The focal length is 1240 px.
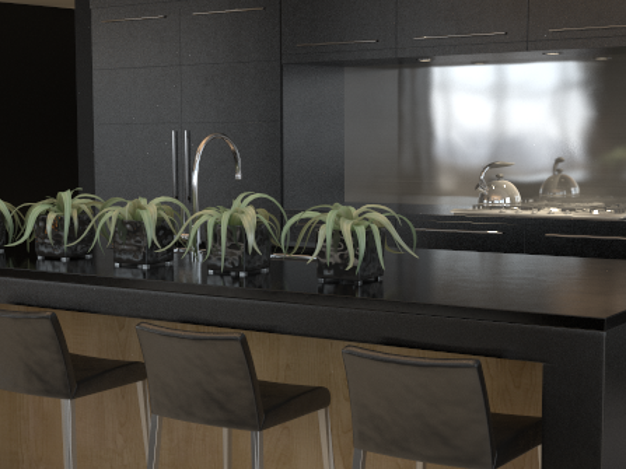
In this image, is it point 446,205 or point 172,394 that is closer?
point 172,394

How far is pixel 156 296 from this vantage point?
3573 millimetres

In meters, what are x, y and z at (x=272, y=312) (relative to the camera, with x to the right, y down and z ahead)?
(-0.11, 0.21, 3.36)

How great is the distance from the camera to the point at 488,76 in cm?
707

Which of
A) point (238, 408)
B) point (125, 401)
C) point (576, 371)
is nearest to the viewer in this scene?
point (576, 371)

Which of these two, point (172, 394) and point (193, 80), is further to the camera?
point (193, 80)

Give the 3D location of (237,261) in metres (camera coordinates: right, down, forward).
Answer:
(-0.23, 0.08, 3.71)

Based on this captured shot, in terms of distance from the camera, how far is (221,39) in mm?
7163

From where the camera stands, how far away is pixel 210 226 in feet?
12.1

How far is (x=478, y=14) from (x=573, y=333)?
3660mm

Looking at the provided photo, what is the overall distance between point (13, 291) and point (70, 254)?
12.2 inches

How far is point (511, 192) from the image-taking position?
6.55 meters

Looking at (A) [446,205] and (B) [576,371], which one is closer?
(B) [576,371]

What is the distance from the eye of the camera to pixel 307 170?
285 inches

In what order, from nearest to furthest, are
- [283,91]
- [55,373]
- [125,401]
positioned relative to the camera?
1. [55,373]
2. [125,401]
3. [283,91]

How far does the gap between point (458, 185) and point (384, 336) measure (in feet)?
13.5

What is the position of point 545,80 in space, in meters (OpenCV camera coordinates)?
(1.25, -0.83, 6.90)

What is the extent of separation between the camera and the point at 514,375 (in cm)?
364

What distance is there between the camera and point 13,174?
1205cm

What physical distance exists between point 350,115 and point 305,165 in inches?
20.8

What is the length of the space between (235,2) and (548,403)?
15.1 ft

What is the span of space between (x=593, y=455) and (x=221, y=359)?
3.26ft

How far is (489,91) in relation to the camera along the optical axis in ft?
23.2
